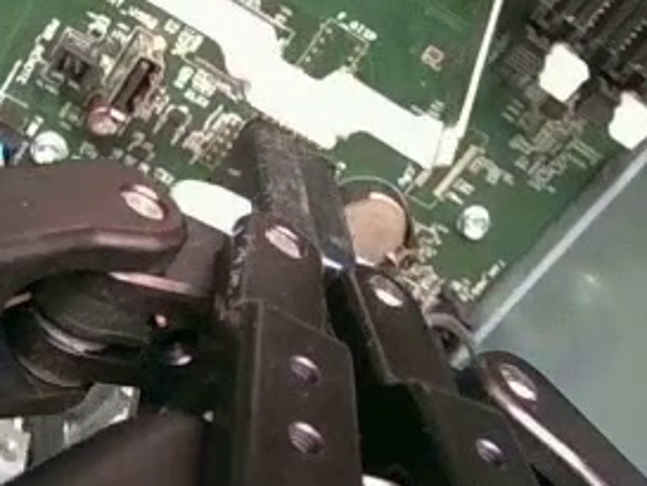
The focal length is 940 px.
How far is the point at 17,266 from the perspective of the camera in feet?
0.304

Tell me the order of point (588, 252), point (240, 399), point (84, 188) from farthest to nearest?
point (588, 252) > point (84, 188) > point (240, 399)

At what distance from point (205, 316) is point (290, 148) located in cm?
5.4

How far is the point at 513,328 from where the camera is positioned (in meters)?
0.237

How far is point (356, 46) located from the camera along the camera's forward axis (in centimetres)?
20.7

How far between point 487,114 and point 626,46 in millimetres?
33

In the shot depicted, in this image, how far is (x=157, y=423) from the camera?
85mm

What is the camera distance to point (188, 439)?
0.085 metres

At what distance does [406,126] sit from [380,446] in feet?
0.413

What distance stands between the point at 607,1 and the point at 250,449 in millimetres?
162

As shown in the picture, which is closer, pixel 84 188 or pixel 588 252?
pixel 84 188

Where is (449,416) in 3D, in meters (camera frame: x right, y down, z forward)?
(0.013, 0.018, 0.101)

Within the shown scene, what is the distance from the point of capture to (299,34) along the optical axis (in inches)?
8.01

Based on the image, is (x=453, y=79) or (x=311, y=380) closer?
(x=311, y=380)

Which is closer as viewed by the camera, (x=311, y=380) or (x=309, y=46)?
(x=311, y=380)

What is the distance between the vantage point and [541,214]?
23.8cm

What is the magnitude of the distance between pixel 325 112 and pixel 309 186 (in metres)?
0.066

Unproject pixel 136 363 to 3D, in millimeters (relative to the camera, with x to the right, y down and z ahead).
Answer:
(-23, 15, 111)

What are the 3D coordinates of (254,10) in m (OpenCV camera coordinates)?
(-0.015, -0.050, 0.199)

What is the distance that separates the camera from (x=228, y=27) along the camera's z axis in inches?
7.86

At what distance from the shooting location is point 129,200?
11.1 centimetres

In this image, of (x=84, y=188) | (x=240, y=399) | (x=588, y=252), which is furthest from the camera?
(x=588, y=252)

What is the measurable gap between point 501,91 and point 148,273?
129 millimetres
